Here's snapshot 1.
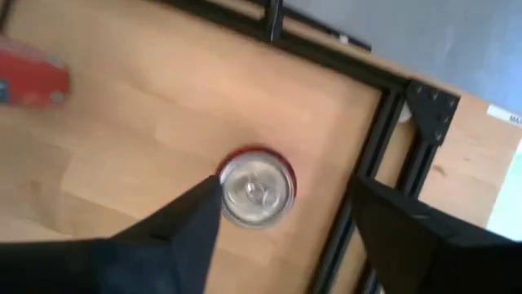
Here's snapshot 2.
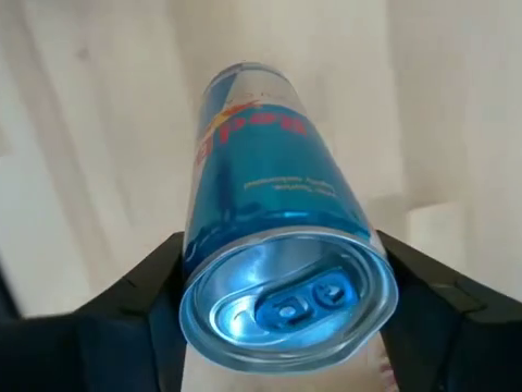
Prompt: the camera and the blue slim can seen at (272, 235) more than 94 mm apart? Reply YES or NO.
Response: NO

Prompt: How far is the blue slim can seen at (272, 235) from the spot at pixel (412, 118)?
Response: ~221 mm

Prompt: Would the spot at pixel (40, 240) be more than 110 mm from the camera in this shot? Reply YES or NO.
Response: YES

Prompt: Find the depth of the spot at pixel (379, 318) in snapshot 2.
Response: Estimated at 84 mm.

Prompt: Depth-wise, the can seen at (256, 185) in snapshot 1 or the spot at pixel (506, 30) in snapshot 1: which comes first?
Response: The can seen at (256, 185) in snapshot 1 is nearer the lens.

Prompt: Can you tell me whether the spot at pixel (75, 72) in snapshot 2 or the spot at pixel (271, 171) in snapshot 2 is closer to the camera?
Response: That would be the spot at pixel (271, 171) in snapshot 2.

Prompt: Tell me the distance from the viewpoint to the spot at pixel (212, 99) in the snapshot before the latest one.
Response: About 306 mm.

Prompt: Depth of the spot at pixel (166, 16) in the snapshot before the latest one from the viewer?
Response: It's roughly 302 mm from the lens.

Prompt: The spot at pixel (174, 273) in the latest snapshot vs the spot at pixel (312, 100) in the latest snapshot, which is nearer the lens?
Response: Should be the spot at pixel (174, 273) in the latest snapshot.

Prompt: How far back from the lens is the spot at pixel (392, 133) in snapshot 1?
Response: 301 mm from the camera.

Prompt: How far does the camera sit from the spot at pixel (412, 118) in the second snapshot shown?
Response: Around 256 mm.

